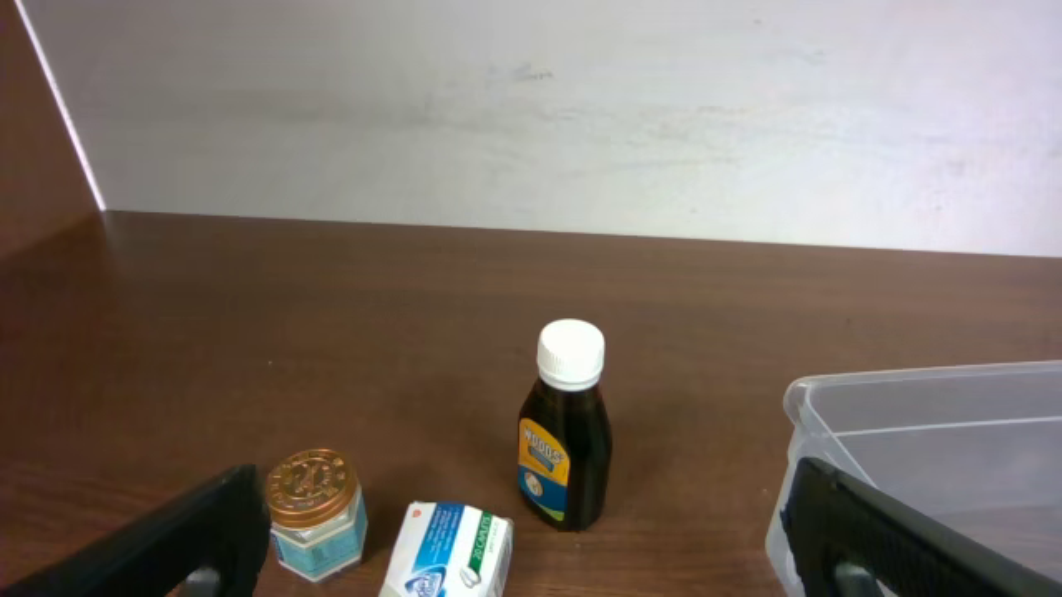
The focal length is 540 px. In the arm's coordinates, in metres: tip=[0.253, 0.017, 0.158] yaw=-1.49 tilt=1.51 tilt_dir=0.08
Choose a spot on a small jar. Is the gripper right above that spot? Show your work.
Small jar: at (316, 499)
Where the gripper would land: below the picture
Offset right in the picture: about -0.091 m
Offset up in the picture: about 0.095 m
Picture right, in the arm's axes = (cos(yaw), sin(yaw)) = (cos(-1.49), sin(-1.49)) = (0.081, -0.997)
Picture up, in the arm's axes = (-sin(yaw), cos(yaw)) = (0.997, 0.081)
Move = offset right * picture right + offset up * picture up = -0.091 * (0.081, -0.997) + 0.095 * (0.997, 0.081) = (0.087, 0.098) m
Target = tip + move = (0.253, 0.017) + (0.087, 0.098) = (0.340, 0.115) m
Distance to move = sqrt(0.087^2 + 0.098^2) = 0.131 m
Lined up (within 0.02 m)? 0.131 >= 0.02, so no
